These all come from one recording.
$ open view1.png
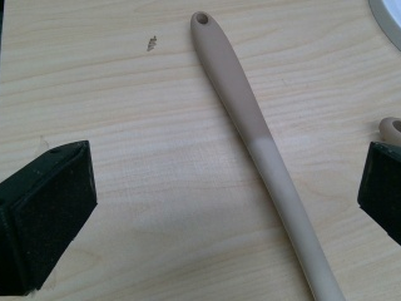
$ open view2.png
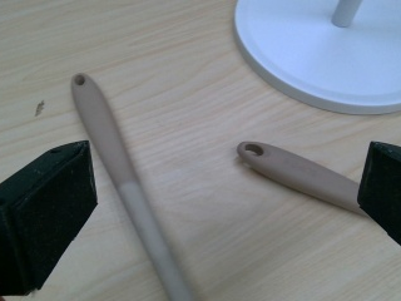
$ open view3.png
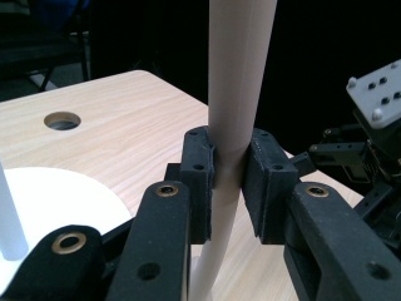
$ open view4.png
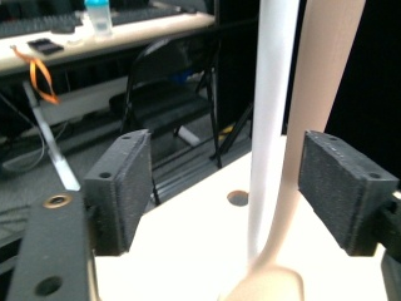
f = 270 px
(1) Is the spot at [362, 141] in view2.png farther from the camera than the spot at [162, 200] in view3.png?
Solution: Yes.
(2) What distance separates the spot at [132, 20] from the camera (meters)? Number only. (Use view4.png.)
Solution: 1.300
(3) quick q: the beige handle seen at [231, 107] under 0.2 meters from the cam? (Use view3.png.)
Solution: Yes.
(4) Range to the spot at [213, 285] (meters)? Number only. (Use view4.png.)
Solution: 0.390
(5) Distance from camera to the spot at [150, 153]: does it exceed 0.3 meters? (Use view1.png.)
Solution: No.
